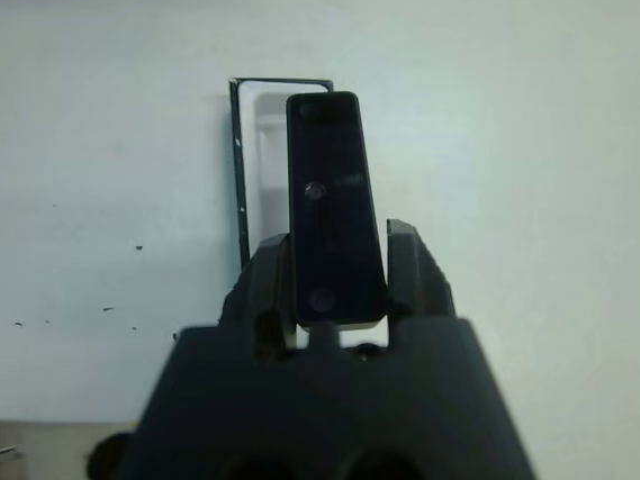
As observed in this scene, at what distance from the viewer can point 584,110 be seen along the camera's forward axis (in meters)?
0.21

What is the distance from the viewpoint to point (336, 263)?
98 millimetres

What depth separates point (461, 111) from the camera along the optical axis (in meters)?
0.20

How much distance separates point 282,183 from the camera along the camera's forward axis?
0.17 metres

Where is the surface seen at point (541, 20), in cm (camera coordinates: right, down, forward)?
(15.1, -15.0, 22.2)

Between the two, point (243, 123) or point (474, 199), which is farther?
point (474, 199)

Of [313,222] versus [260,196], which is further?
[260,196]

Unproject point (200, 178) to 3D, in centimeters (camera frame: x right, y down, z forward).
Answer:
(-5.9, -3.1, 17.0)

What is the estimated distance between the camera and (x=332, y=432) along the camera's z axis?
1.83 inches

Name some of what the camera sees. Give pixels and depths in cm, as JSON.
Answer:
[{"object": "box", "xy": [240, 172], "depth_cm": 15.6}]

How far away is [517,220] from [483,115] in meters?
0.07

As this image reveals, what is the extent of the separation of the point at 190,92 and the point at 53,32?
7.5cm

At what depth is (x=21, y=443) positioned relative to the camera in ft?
0.46

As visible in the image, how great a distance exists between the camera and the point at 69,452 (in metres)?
0.14

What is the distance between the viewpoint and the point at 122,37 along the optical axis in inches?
6.96

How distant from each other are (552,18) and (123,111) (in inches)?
10.98

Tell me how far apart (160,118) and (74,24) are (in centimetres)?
6.7

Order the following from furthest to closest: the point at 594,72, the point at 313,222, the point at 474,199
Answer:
the point at 594,72, the point at 474,199, the point at 313,222
